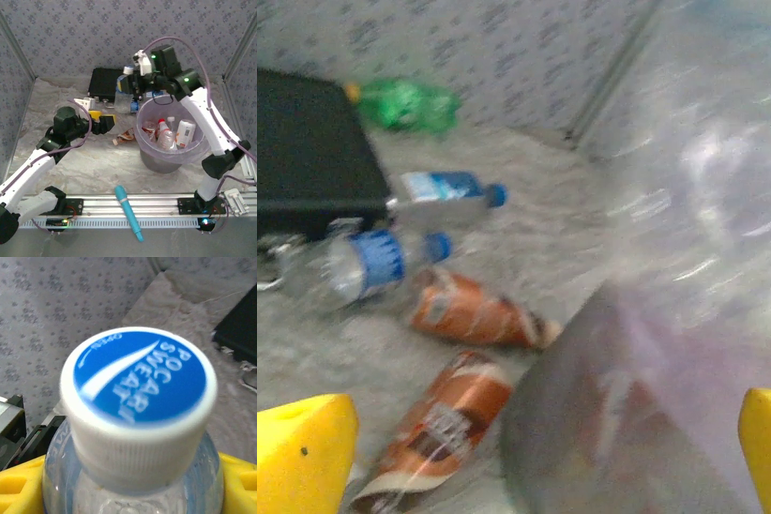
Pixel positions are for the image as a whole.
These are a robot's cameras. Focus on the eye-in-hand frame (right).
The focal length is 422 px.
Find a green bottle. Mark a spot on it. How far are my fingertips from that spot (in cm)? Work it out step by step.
Where the fingertips would meet: pixel (545, 415), depth ≈ 9.3 cm
Green bottle: pixel (405, 105), depth ≈ 55.3 cm
Forward = object depth - fingertip depth = 55.3 - 9.3 = 46.0 cm
Right of the fingertips ≈ -17.7 cm
Down from the fingertips ≈ -23.6 cm
Total distance = sqrt(forward^2 + right^2 + down^2) = sqrt(46.0^2 + (-17.7)^2 + (-23.6)^2) = 54.6 cm
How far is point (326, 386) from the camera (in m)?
0.330
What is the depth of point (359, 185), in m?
0.395
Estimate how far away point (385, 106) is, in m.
0.547
